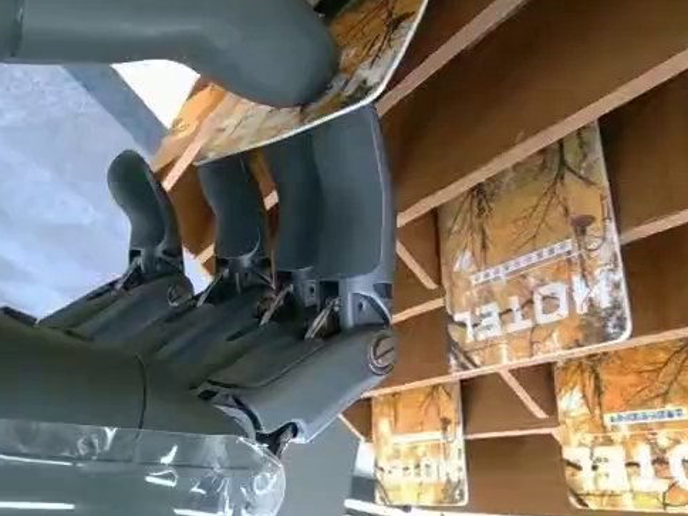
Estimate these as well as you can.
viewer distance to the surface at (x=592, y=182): 0.162 meters
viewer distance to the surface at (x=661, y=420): 0.191 meters
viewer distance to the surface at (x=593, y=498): 0.211 meters
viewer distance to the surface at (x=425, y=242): 0.223 meters
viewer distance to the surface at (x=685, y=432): 0.183 meters
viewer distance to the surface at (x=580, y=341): 0.158 meters
